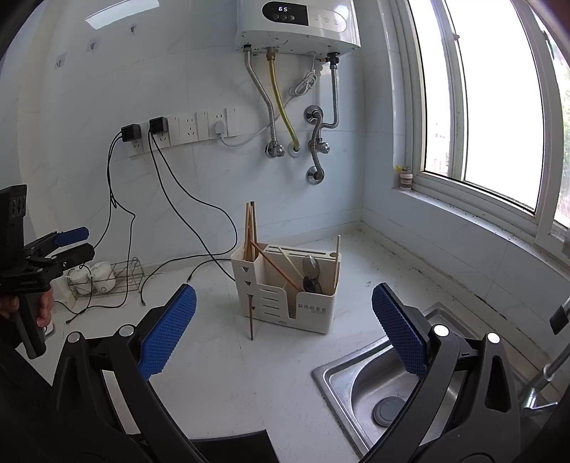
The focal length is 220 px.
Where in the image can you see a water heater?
(295, 25)

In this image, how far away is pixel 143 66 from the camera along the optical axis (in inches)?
16.29

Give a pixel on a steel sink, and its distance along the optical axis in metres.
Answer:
(385,388), 0.371 metres

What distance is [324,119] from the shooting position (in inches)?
26.03

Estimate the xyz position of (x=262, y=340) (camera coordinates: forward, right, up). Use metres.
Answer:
(0.424, -0.045, -0.248)

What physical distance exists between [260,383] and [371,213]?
700mm

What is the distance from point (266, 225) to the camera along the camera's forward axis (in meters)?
0.746

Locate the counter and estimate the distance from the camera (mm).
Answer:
(219, 356), 382 mm

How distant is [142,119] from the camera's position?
48.2cm

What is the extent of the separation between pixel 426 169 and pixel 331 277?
0.526 metres

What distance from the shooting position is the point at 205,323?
46.8 centimetres

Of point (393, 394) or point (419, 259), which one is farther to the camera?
point (419, 259)

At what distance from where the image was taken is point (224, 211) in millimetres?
680

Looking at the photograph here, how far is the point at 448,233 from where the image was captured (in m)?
0.479

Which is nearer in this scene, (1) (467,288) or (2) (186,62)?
(1) (467,288)

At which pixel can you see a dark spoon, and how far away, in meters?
(309, 270), 0.406 meters

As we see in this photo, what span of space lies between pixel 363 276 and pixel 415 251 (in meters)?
0.203

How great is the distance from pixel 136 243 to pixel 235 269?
1.428ft

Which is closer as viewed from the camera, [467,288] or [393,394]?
[393,394]

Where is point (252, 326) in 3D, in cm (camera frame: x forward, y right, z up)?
(43.3, -6.7, -21.9)

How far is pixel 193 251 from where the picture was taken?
0.694m
